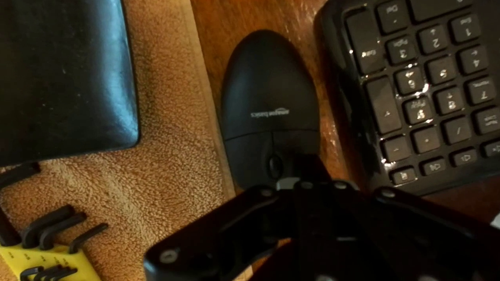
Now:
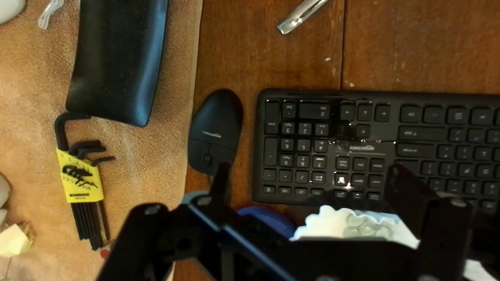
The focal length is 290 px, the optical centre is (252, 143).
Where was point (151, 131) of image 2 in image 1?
[152, 154]
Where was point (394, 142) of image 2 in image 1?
out of view
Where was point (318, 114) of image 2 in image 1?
[451, 2]
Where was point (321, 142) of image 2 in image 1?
[474, 52]
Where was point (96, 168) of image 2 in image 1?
[79, 254]
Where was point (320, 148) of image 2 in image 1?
[475, 64]
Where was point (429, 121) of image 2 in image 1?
out of view
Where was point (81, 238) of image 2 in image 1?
out of view
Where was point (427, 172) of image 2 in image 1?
out of view
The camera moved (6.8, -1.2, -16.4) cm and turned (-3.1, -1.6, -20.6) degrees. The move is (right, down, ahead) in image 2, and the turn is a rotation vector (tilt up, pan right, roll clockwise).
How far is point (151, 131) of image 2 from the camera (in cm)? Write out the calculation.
Match in image 1: (152, 154)
Lens distortion: small
Corrected for the turn = (152, 154) rotated by (3.1, 1.6, 20.6) degrees = (166, 104)
Disparity in y = 104 − 131 = -27 px
Pixels from centre = 104 − 143 = -39 px
Depth = (focal length × move down − pixels from centre × move ahead) / disparity = (290 × (-1.2) − (-39) × (-16.4)) / (-27) = (-348 − 639.6) / (-27) = -987.6 / (-27) = 36.6 cm
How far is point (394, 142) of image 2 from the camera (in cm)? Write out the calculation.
Match in image 1: out of view, so can't triangulate
Estimated depth ≈ 32.1 cm
